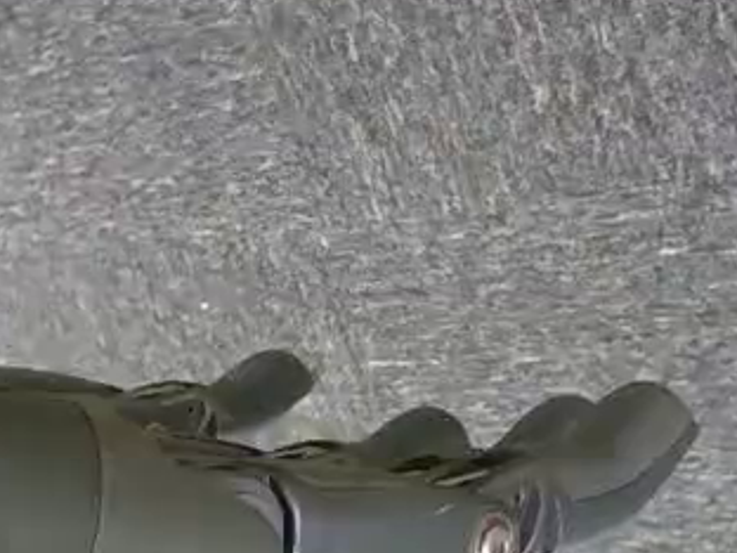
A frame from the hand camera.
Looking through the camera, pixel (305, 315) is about 0.938 meters away.
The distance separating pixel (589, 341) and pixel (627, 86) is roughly 0.204 meters.
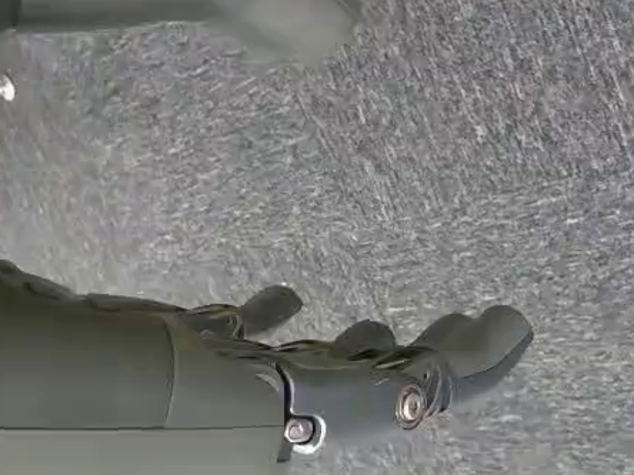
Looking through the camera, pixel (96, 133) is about 1.121 meters away.
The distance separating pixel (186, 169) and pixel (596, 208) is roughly 0.640 meters.
